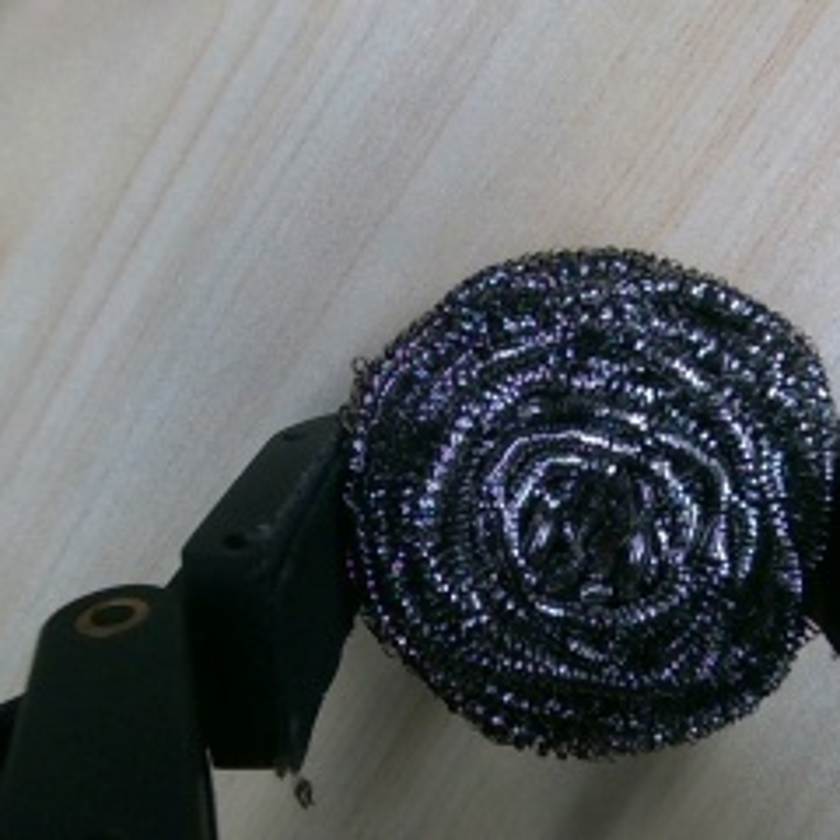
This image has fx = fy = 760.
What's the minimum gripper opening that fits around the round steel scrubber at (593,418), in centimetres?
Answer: Somewhere near 5.3 cm.
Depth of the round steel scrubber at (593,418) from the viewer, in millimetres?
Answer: The depth is 81 mm.
